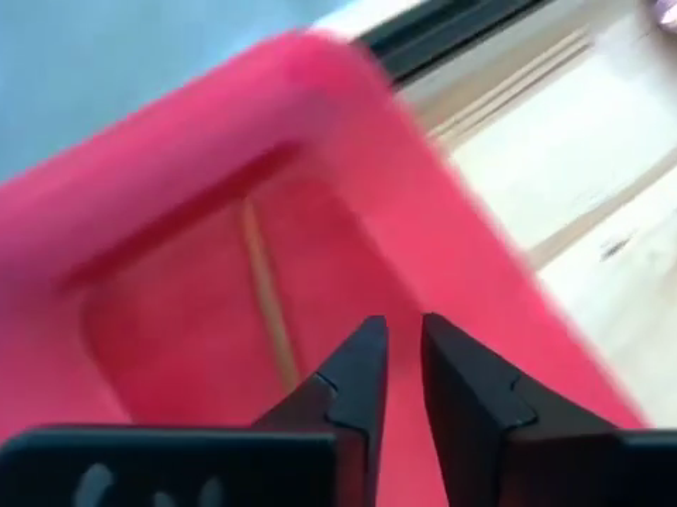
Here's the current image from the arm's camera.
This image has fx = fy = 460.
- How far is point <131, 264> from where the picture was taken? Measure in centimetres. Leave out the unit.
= 17.0
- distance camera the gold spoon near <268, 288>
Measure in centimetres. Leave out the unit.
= 17.2
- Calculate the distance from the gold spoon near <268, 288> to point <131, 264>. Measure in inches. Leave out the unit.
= 2.0
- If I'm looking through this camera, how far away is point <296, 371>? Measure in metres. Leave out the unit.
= 0.167
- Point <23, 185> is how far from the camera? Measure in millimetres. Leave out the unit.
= 112
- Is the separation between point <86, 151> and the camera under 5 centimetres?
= No
